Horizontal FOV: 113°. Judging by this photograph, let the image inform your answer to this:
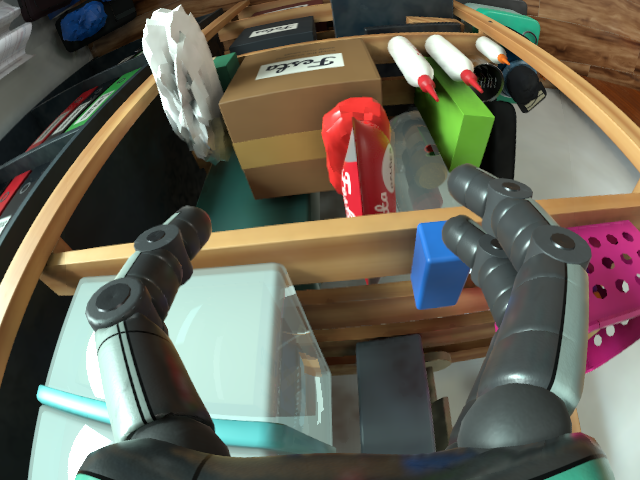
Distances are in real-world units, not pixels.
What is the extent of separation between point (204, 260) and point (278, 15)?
2.735 feet

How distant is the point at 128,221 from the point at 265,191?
0.860ft

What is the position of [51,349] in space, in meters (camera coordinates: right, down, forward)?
(-0.344, 0.140, 0.299)

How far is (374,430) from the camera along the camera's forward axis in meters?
0.267

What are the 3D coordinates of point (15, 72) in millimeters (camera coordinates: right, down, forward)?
(-1046, -575, 652)

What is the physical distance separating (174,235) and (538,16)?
1.593m

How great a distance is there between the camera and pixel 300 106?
37.1 centimetres

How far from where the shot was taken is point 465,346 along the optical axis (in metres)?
0.379

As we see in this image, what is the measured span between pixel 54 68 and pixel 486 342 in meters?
1.560

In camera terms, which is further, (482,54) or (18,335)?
(482,54)

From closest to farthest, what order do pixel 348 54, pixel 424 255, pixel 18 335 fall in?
pixel 424 255, pixel 18 335, pixel 348 54

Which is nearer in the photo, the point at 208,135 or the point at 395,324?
the point at 395,324

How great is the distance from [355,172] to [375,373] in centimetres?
19.7

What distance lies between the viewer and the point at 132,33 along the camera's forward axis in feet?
3.307

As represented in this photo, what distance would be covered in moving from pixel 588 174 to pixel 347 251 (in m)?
1.073

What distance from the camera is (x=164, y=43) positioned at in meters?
0.314

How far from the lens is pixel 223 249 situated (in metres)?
0.207

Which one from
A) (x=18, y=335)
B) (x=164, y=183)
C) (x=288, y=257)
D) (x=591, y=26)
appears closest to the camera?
(x=288, y=257)

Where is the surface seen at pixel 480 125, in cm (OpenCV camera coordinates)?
(19.9, -14.2, 35.1)

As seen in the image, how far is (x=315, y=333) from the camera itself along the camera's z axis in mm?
338

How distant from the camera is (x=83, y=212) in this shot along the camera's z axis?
0.394 metres

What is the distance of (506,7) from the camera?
0.726 m

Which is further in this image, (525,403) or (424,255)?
(424,255)
